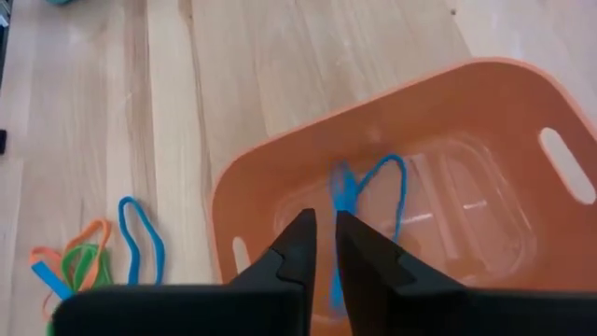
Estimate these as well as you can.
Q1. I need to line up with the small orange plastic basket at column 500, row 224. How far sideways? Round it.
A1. 9 centimetres right, more or less.

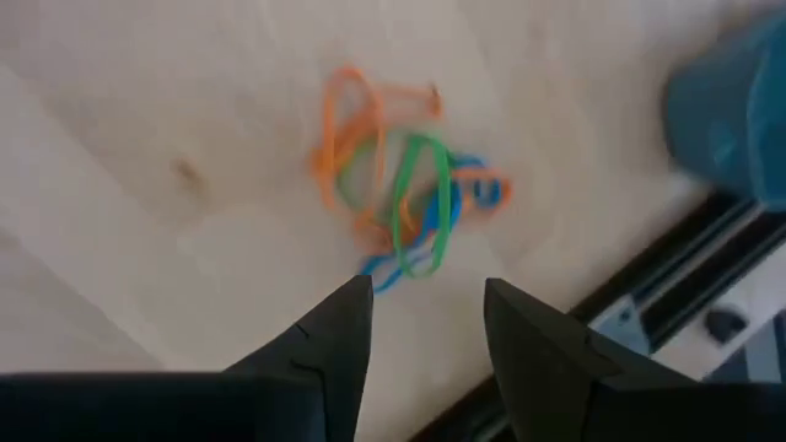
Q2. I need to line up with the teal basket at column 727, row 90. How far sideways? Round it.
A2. 18 centimetres right, more or less.

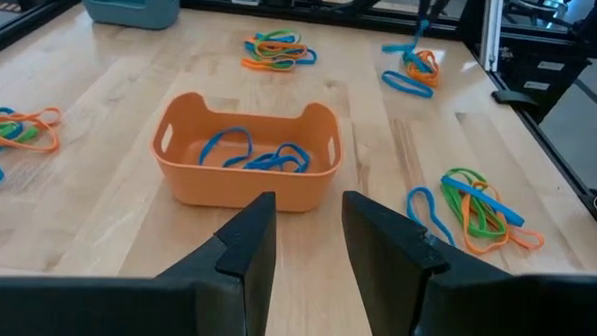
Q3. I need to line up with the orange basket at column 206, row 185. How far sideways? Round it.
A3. 7 centimetres left, more or less.

